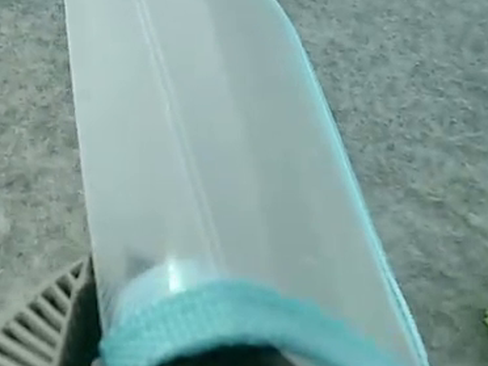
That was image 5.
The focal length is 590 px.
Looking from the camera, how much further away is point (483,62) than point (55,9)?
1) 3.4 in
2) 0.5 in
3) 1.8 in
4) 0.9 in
3) 1.8 in
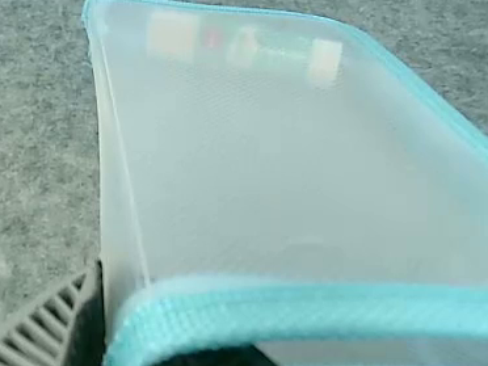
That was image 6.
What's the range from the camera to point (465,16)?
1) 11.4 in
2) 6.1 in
1) 11.4 in
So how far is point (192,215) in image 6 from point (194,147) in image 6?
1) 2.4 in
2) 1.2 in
2) 1.2 in
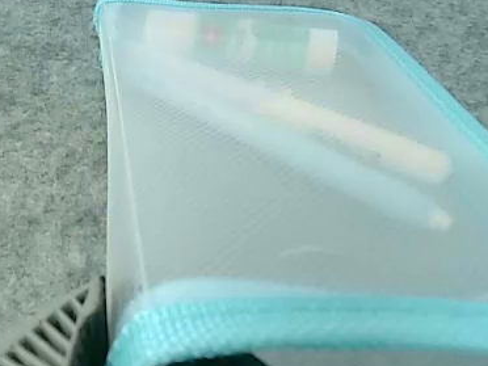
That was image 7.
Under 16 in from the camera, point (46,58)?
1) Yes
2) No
1) Yes
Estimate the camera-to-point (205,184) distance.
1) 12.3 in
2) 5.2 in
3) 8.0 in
3) 8.0 in
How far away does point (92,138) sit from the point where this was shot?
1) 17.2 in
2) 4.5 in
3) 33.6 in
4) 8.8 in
4) 8.8 in
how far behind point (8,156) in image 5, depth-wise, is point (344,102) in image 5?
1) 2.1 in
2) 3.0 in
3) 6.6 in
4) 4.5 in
1) 2.1 in
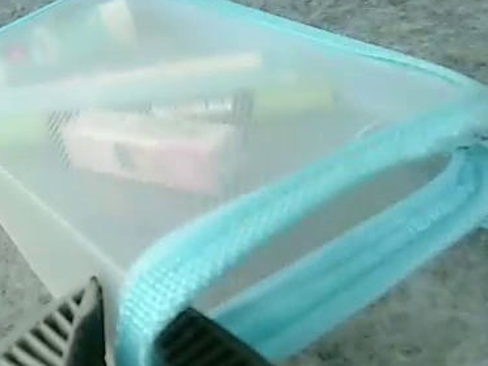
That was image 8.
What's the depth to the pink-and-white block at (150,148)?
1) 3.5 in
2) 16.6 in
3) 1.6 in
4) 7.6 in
4) 7.6 in
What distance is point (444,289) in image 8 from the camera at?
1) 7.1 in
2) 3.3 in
1) 7.1 in
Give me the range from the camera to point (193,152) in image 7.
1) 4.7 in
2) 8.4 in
2) 8.4 in
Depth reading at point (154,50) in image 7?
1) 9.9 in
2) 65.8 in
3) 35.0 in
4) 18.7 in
1) 9.9 in
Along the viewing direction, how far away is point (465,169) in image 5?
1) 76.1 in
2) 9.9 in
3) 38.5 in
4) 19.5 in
2) 9.9 in
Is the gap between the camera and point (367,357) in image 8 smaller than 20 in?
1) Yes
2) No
1) Yes
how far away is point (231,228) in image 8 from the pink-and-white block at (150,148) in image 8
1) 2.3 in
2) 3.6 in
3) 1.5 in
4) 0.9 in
2) 3.6 in
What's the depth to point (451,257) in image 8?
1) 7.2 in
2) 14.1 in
1) 7.2 in
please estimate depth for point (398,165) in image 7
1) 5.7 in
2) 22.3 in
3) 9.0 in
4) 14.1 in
3) 9.0 in
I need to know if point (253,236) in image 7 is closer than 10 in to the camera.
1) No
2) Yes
2) Yes
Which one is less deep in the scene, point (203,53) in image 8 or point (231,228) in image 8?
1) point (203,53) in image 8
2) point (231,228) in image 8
2) point (231,228) in image 8
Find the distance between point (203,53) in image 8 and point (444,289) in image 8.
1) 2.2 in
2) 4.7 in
2) 4.7 in
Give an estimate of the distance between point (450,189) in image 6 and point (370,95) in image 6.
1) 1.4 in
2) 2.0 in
2) 2.0 in
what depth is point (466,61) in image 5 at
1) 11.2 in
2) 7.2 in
1) 11.2 in
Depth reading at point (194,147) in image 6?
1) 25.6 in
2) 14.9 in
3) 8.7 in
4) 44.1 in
3) 8.7 in
